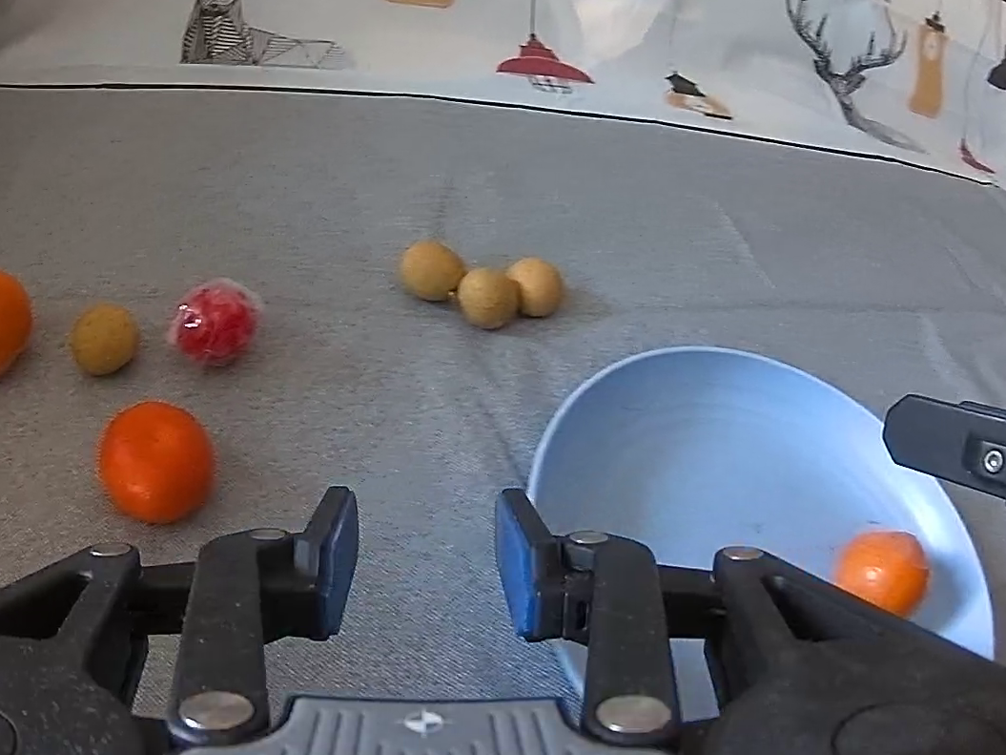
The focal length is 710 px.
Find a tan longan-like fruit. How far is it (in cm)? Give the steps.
Pixel: (430, 267)
Edges: (403, 254), (456, 286)
Size in pixels = √((456 - 403)² + (286 - 254)²) = 62 px
Actual size ≈ 2.7 cm
Depth = focal length · actual size / size in pixels = 710 · 2.7 / 62 = 30.9 cm
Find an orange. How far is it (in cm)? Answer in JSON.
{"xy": [154, 448], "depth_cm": 20.1}
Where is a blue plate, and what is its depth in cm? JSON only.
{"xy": [689, 452], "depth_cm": 26.8}
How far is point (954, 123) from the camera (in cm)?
69.2
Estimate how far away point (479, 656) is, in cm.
19.9
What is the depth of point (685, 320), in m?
0.34
